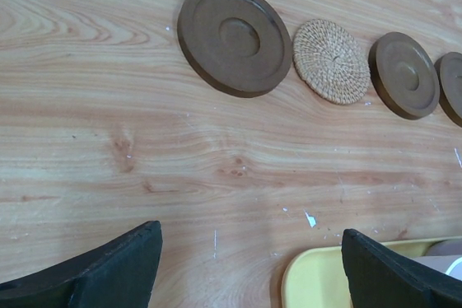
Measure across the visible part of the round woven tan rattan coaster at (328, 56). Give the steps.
Physical size ≈ 9.6 cm
Opposite edges: (299, 29), (363, 94)
Apparent size = √((363 − 299)² + (94 − 29)²) = 91 px
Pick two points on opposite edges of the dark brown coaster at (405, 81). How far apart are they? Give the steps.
Physical size ≈ 10.6 cm
Opposite edges: (383, 35), (423, 115)
Apparent size = √((423 − 383)² + (115 − 35)²) = 89 px
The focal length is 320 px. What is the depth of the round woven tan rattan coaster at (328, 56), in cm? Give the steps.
Distance from the camera = focal length × physical size / apparent size = 320 × 9.6 / 91 = 33.8 cm
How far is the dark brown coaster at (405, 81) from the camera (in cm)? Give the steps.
Distance from the camera = focal length × physical size / apparent size = 320 × 10.6 / 89 = 38.1 cm
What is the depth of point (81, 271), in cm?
8.7
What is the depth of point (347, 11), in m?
0.376
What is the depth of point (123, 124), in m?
0.238
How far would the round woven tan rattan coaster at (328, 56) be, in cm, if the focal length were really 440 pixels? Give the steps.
Distance from the camera = focal length × physical size / apparent size = 440 × 9.6 / 91 = 46.4 cm
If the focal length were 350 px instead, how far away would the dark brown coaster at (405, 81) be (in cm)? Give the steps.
Distance from the camera = focal length × physical size / apparent size = 350 × 10.6 / 89 = 41.7 cm
